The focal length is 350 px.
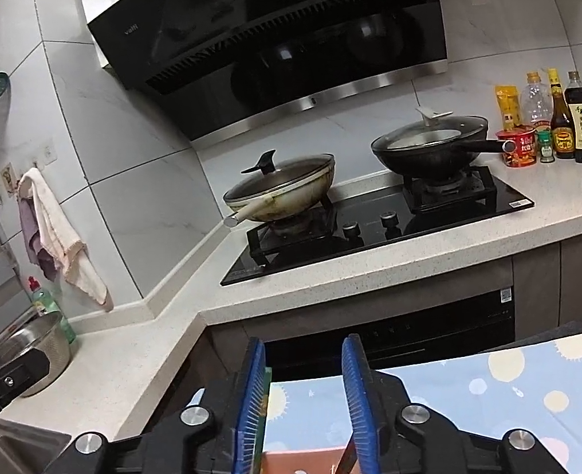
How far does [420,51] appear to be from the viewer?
3.001 feet

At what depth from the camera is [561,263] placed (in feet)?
1.920

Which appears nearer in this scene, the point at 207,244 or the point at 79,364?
the point at 79,364

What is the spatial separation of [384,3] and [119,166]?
2.689 ft

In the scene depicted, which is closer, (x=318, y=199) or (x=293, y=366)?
(x=293, y=366)

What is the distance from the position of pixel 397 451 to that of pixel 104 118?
0.972 metres

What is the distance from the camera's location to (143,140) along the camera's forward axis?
95.7 cm

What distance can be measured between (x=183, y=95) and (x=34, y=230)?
1.959 feet

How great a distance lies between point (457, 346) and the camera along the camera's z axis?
699mm

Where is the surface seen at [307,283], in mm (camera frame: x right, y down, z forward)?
(34, 93, 713)

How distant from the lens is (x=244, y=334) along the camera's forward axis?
77.4cm

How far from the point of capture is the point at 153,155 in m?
0.995

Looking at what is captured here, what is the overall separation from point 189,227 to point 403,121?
2.541 ft

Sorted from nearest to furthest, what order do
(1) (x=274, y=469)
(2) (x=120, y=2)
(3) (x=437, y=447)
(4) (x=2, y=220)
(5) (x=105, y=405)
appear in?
(3) (x=437, y=447) < (1) (x=274, y=469) < (5) (x=105, y=405) < (2) (x=120, y=2) < (4) (x=2, y=220)

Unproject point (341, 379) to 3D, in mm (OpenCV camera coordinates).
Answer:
(70, 198, 466)

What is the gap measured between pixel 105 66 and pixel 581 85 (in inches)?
52.55

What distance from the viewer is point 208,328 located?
0.782 metres

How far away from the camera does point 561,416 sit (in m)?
0.279

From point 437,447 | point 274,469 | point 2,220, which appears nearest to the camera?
point 437,447

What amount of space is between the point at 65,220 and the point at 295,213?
1.923ft

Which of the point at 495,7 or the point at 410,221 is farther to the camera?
the point at 495,7

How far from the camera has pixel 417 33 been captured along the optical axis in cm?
86.4

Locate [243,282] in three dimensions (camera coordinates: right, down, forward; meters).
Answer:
(-0.112, 0.107, 0.832)
